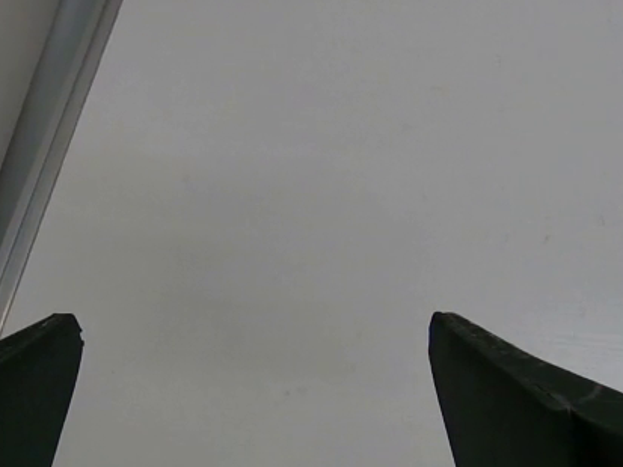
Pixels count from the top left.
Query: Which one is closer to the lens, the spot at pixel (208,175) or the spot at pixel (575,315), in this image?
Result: Should be the spot at pixel (575,315).
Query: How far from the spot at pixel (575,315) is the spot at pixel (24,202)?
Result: 40.5 centimetres or so.
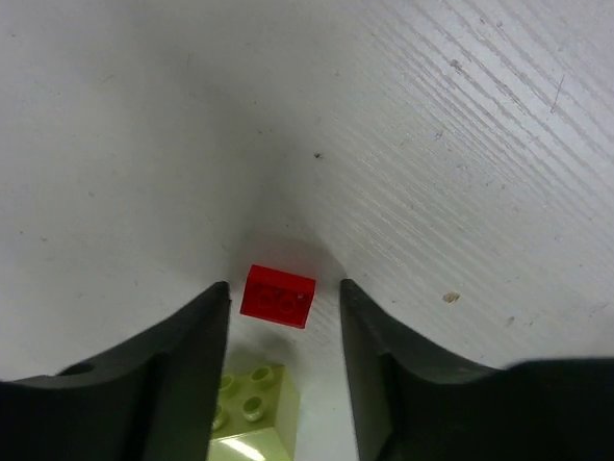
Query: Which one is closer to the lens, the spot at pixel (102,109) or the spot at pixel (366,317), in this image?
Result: Should be the spot at pixel (366,317).
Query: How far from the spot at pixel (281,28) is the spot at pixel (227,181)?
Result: 5.0 centimetres or so.
